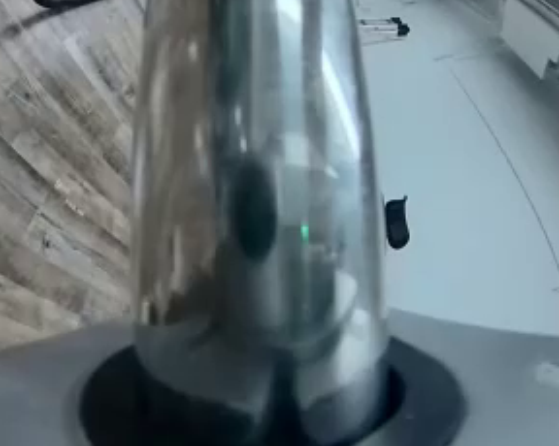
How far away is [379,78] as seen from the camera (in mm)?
2812

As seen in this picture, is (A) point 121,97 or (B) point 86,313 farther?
(A) point 121,97

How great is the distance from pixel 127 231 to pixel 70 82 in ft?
1.923

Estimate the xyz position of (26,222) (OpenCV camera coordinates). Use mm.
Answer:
(-680, 32, 645)

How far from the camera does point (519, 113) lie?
6.980 feet

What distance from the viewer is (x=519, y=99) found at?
2.185 meters

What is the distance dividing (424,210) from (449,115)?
1.042 meters

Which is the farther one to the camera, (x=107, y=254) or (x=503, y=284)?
(x=503, y=284)

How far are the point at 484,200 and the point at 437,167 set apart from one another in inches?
16.92

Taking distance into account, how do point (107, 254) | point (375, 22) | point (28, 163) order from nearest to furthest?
point (28, 163) → point (107, 254) → point (375, 22)

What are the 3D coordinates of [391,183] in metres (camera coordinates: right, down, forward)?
(0.856, -0.281, 2.182)

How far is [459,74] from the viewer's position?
2.540 meters

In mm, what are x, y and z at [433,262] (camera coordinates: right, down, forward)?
(982, 282, 1826)

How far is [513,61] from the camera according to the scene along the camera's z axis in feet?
7.898

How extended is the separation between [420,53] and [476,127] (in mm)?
1313

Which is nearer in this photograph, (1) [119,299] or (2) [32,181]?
(2) [32,181]

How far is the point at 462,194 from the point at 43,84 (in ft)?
8.008

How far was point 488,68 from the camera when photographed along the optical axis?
2467mm

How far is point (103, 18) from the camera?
84.7 cm

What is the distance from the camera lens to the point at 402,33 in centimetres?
304.4

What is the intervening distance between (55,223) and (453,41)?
13.318ft

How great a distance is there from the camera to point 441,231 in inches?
74.90

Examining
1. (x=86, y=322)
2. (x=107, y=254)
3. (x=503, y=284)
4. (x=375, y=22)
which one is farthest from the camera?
(x=375, y=22)
